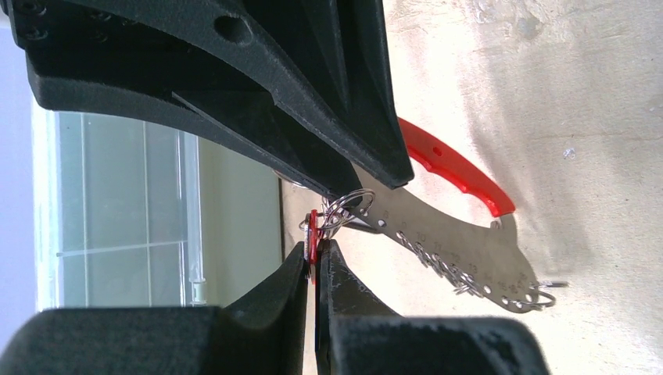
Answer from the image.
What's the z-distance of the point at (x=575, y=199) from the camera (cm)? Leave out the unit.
18.5

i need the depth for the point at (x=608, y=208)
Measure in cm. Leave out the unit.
17.4

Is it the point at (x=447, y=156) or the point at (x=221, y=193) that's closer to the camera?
point at (x=447, y=156)

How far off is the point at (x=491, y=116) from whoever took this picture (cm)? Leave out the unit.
21.7

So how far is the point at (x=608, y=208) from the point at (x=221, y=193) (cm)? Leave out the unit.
29.2

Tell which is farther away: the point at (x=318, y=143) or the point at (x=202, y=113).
point at (x=318, y=143)

